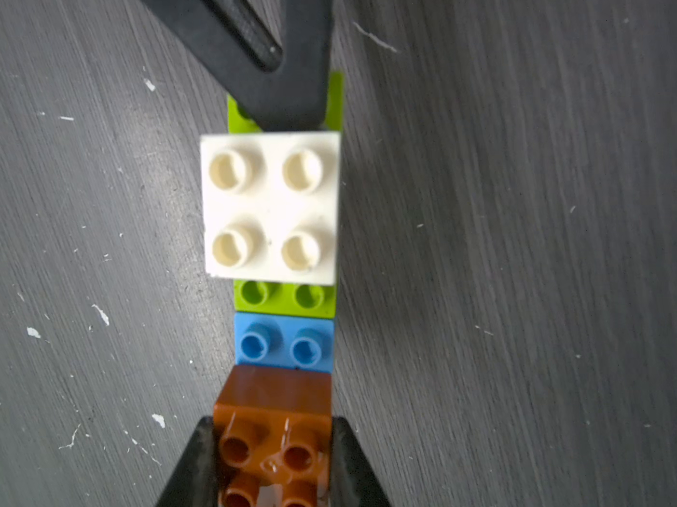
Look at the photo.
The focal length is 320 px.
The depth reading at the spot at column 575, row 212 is 158 millimetres.
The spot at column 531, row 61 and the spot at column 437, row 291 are 99 millimetres apart.
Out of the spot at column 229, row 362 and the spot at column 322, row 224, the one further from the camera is the spot at column 229, row 362.
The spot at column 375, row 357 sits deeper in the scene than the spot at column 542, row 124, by 28 millimetres.
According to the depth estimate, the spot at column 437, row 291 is 169 millimetres from the camera.
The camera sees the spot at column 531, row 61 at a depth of 147 millimetres.
